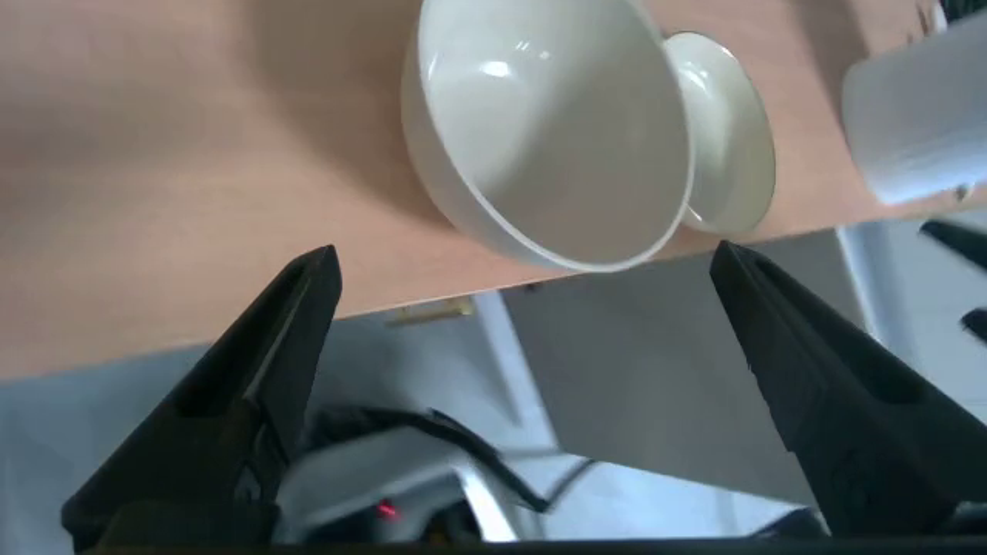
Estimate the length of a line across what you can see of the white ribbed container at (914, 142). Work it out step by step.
True span ~ 14.8 cm
Endpoints: (914, 43), (914, 199)
Span in the image = 199 - 43 = 156 px
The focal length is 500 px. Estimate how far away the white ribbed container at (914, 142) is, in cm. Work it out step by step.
Depth = focal length * true span / span in the image = 500 * 14.8 / 156 = 47.4 cm
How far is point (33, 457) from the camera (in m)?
0.724
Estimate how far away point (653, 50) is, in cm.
24.2
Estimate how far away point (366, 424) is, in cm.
82.5
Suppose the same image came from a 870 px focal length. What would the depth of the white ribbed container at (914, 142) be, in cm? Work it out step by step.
Depth = focal length * true span / span in the image = 870 * 14.8 / 156 = 82.5 cm
